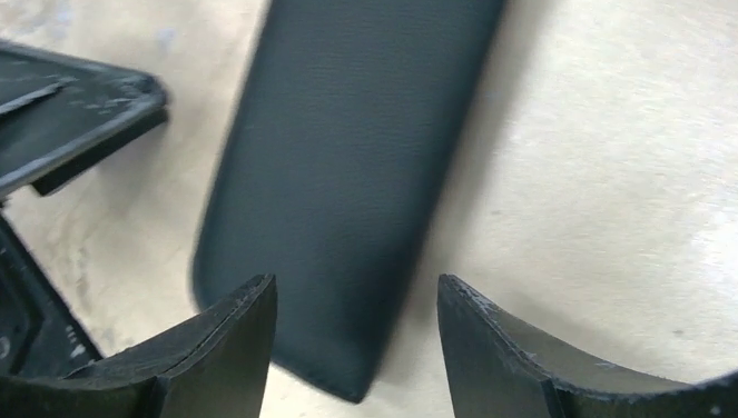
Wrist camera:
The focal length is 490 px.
**Question:** Nearer to camera: the surface at (630, 238), or the surface at (140, 304)?
**Answer:** surface at (630, 238)

**Question:** Between the surface at (394, 101) and the surface at (499, 372), what's the distance, in meters?
**Answer:** 0.107

**Question:** Distance of the surface at (248, 125) from camera < 0.4 m?
**Answer:** Yes

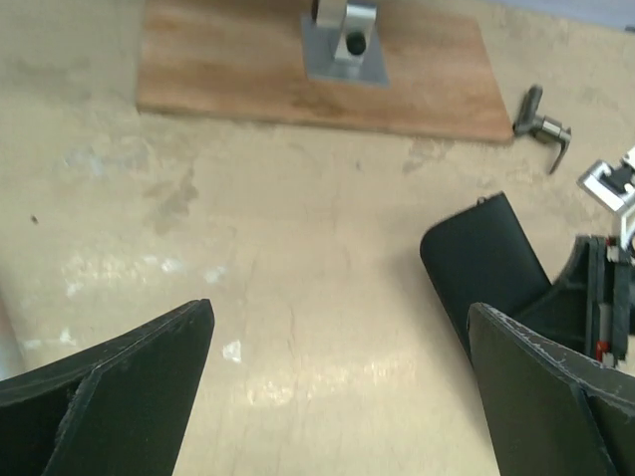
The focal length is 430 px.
**Question:** Nearer to camera: the surface at (385, 185), or the surface at (239, 275)?
**Answer:** surface at (239, 275)

**Question:** Between the surface at (25, 234) and the surface at (60, 165), what's the distance, in meters?
**Answer:** 0.068

**Question:** Distance of the surface at (206, 62) from camera < 0.9 m?
**Answer:** Yes

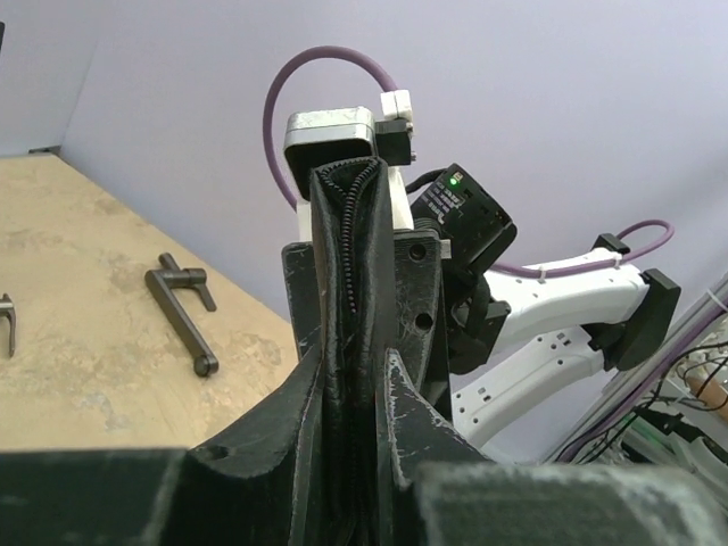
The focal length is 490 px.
**Question:** Nearer to camera: the surface at (255, 43), or the surface at (538, 286)?
**Answer:** surface at (538, 286)

**Question:** Between the surface at (538, 286) and the surface at (418, 24), what's the distance, in meters?
**Answer:** 0.451

**Question:** Distance of the surface at (418, 24) from camera < 0.36 m?
**Answer:** No

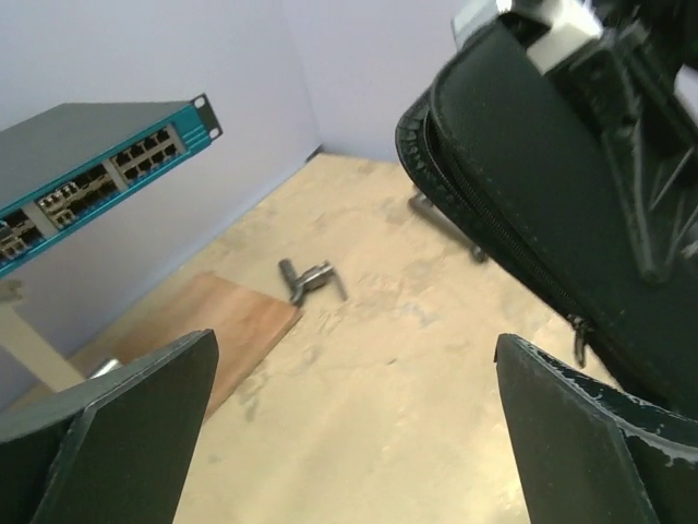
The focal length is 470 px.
**Question:** Nearer to camera: the surface at (87, 476), or the surface at (377, 268)?
**Answer:** surface at (87, 476)

**Question:** Between the surface at (322, 489) and the surface at (606, 460), what's the distance, in meters?
**Answer:** 0.442

**Question:** Distance of the surface at (486, 215) from camera < 0.3 m?
**Answer:** Yes

